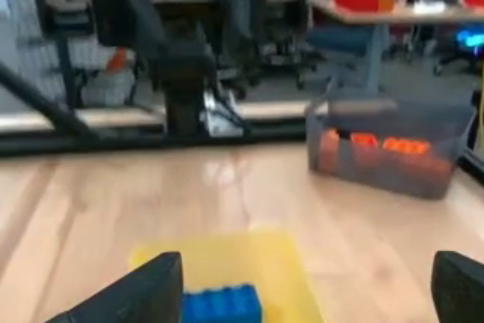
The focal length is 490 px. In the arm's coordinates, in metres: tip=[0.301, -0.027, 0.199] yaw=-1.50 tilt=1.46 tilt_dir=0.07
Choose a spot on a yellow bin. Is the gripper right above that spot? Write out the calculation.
Yellow bin: at (254, 257)
Going straight down, the gripper lands: below the picture
Offset right in the picture ≈ -0.014 m
Offset up in the picture ≈ 0.236 m
Picture right, in the arm's axes = (cos(yaw), sin(yaw)) = (cos(-1.50), sin(-1.50)) = (0.071, -0.997)
Picture up, in the arm's axes = (-sin(yaw), cos(yaw)) = (0.997, 0.071)
Move = offset right * picture right + offset up * picture up = -0.014 * (0.071, -0.997) + 0.236 * (0.997, 0.071) = (0.234, 0.031) m
New position = tip + move = (0.301, -0.027) + (0.234, 0.031) = (0.535, 0.004) m
Distance to move = sqrt(0.234^2 + 0.031^2) = 0.236 m
Lined up (within 0.02 m)? 0.236 >= 0.02, so no
